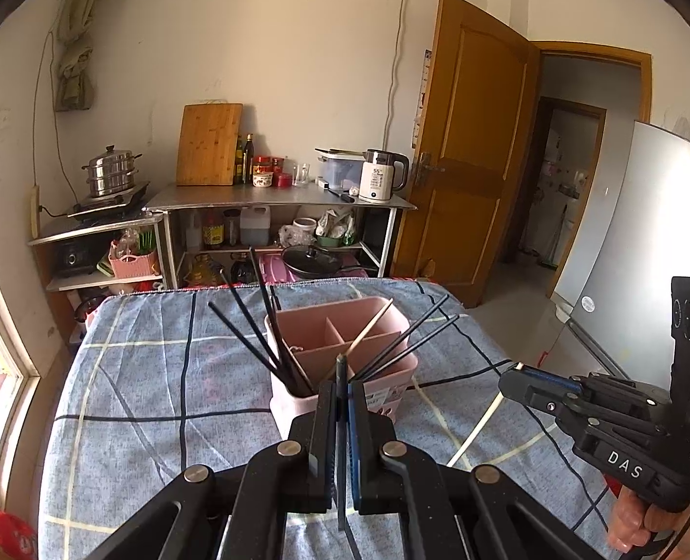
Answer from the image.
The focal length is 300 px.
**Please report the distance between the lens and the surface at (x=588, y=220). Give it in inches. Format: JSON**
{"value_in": 79.4}

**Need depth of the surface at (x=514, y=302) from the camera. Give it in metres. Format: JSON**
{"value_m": 2.266}

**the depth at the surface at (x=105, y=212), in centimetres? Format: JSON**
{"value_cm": 92.2}

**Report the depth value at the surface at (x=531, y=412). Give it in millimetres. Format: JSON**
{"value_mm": 374}

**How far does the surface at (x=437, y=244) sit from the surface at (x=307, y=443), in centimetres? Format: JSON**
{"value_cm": 168.7}

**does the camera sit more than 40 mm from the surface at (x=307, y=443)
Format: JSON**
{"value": true}

